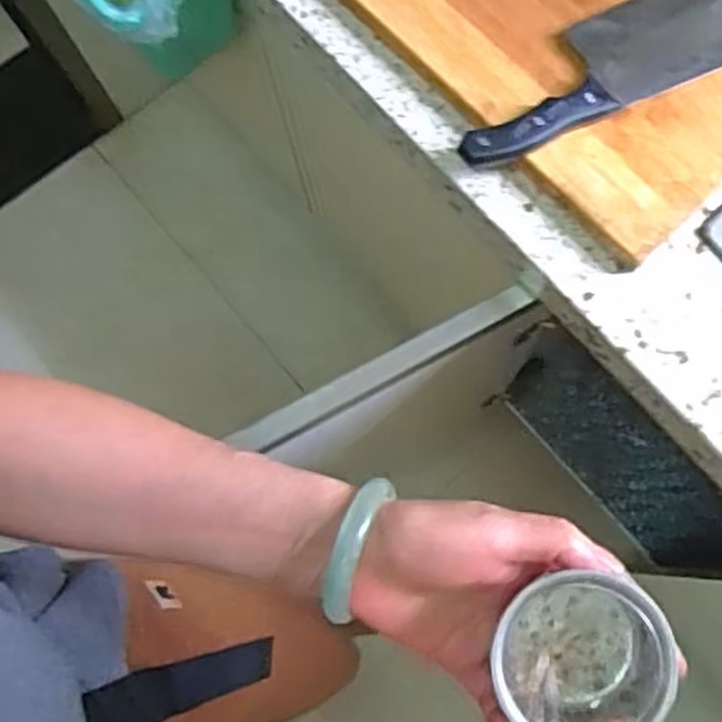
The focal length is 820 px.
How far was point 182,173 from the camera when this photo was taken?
1.475 metres

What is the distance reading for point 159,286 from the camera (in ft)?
4.909

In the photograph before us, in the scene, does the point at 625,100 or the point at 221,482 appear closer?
the point at 221,482

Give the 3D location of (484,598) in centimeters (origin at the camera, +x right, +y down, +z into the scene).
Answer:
(5.9, 11.0, 38.3)

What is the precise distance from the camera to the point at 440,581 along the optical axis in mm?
362

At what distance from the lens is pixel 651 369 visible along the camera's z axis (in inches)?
23.20

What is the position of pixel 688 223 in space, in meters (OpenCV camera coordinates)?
(0.252, -0.106, 0.605)

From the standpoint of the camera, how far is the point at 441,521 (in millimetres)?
354

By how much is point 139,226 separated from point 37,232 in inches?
7.17

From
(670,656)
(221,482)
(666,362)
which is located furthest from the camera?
(666,362)

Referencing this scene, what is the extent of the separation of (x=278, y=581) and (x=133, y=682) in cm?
18.6

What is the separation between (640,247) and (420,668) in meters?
1.113

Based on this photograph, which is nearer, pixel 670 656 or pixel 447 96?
pixel 670 656

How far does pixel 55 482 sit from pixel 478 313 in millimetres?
372

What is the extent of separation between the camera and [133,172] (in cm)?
149.6

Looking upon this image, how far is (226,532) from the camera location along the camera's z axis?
1.257 ft

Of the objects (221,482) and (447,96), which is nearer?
(221,482)

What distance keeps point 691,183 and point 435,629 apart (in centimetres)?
39.3

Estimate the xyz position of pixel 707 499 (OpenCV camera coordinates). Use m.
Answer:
(0.513, 0.204, 1.180)

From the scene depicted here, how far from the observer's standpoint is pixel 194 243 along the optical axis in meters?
1.483

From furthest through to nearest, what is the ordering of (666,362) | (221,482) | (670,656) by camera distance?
(666,362)
(221,482)
(670,656)

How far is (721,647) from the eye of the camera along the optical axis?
1257 millimetres

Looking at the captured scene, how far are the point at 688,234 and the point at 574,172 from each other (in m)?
0.101
